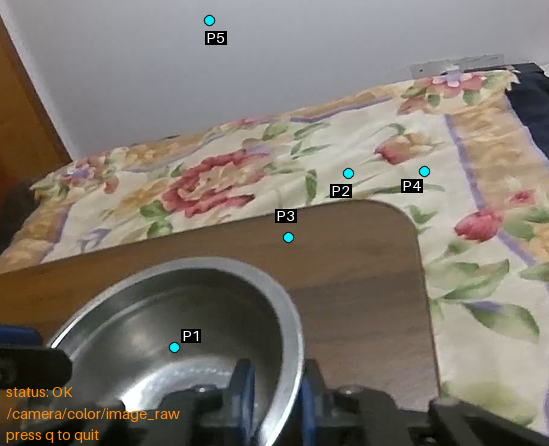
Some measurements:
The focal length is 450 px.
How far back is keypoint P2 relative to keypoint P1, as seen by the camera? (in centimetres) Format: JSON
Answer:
{"result_cm": 70.1}
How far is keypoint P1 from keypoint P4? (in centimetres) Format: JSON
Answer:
{"result_cm": 72.1}
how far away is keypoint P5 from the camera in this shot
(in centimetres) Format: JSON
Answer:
{"result_cm": 183.2}
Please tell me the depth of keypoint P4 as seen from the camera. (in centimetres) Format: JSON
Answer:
{"result_cm": 80.7}
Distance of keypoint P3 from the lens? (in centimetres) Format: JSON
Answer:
{"result_cm": 27.3}
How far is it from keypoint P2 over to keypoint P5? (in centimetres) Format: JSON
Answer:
{"result_cm": 132.1}
